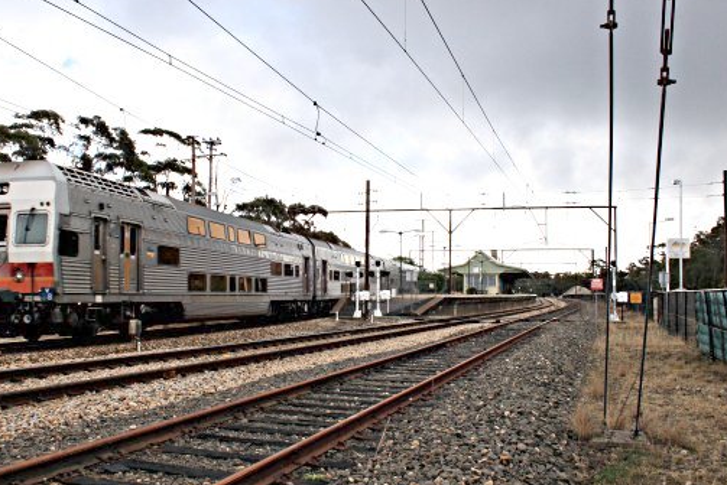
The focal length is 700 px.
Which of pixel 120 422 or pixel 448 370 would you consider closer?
pixel 120 422

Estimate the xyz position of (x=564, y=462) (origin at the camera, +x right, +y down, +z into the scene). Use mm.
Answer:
(1837, 2022, 6532)

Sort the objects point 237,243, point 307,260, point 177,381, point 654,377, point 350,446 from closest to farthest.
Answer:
point 350,446 < point 177,381 < point 654,377 < point 237,243 < point 307,260

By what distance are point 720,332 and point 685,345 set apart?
5839mm

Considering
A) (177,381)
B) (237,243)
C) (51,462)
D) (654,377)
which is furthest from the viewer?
(237,243)

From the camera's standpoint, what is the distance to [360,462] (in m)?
6.22

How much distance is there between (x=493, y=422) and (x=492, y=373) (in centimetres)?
471

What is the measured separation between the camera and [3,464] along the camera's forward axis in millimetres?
5788

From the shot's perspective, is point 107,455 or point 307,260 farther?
point 307,260

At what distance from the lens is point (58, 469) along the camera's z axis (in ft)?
17.8

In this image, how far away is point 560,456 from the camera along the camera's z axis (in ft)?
22.0

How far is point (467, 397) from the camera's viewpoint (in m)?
9.87

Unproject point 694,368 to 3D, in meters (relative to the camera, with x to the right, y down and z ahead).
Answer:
(6.42, 2.46, 14.01)

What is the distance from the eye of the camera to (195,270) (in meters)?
20.1

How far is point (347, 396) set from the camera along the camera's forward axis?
9.81 m

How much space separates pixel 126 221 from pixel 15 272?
10.2 feet

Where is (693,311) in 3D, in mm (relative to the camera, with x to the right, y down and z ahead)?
(8610, 1804, 18894)

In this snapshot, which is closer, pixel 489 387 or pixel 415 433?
pixel 415 433

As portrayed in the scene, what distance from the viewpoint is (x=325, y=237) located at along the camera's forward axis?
65.8 meters

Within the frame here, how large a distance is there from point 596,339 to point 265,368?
13459 millimetres

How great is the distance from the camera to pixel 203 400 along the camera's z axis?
9.11m

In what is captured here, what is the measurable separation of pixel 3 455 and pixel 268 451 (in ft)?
7.73

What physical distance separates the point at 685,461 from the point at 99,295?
12.6 metres
